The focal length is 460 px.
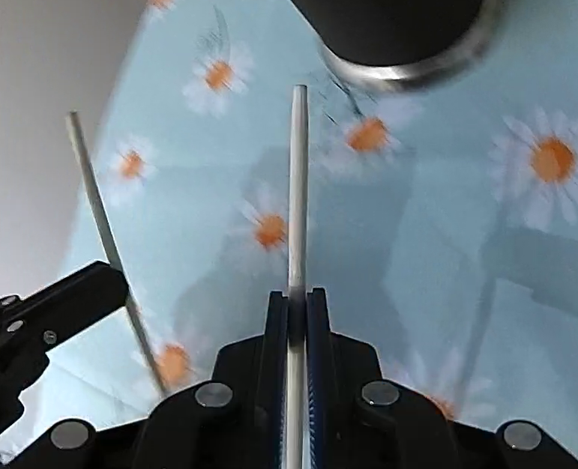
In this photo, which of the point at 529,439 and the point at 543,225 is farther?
the point at 543,225

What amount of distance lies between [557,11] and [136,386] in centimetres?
34.7

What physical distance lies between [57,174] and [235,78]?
4.233ft

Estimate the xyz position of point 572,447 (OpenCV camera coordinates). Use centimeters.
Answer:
(12.0, 9.5, 15.5)

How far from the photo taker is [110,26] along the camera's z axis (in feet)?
4.85

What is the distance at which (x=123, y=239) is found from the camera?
328 mm

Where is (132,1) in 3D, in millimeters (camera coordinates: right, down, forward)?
(-610, -884, 1537)

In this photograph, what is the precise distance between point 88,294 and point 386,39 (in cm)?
18.2

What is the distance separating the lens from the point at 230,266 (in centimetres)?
27.2

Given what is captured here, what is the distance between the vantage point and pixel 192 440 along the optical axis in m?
0.07

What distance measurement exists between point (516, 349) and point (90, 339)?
0.948 ft

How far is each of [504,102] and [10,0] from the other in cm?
150.4

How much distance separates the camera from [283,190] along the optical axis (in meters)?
0.27

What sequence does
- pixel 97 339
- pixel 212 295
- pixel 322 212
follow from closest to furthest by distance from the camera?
pixel 322 212 → pixel 212 295 → pixel 97 339

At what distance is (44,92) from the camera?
129.7 centimetres

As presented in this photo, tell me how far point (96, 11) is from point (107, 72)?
0.23 m

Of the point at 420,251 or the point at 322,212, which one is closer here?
the point at 420,251

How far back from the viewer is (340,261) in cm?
23.7

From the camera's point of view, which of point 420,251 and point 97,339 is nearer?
point 420,251

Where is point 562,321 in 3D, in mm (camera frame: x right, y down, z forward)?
(118, 40, 173)

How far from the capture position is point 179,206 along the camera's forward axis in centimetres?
30.6

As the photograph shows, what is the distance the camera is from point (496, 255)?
7.71 inches

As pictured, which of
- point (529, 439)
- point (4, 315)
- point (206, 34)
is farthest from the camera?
point (206, 34)
